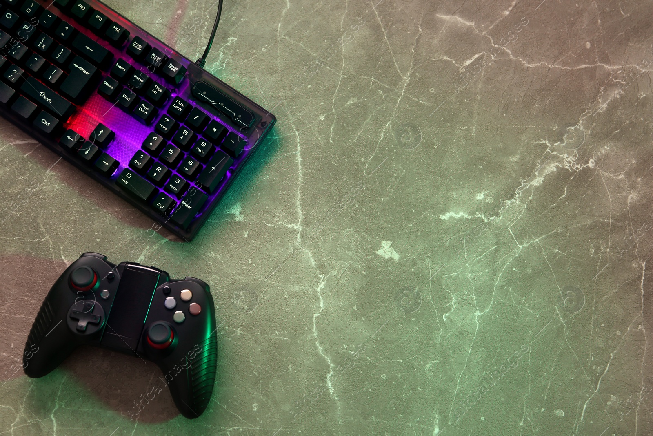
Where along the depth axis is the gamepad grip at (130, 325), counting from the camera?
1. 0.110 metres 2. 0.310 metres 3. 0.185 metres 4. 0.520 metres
4
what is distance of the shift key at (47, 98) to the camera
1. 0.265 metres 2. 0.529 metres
2
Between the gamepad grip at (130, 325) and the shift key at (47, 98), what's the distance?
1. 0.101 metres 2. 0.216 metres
2
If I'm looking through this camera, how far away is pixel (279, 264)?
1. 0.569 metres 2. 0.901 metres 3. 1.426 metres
1
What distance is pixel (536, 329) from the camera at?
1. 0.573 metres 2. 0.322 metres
1
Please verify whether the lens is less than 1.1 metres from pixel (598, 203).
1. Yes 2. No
1
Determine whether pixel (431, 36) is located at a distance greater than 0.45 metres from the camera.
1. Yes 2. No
1
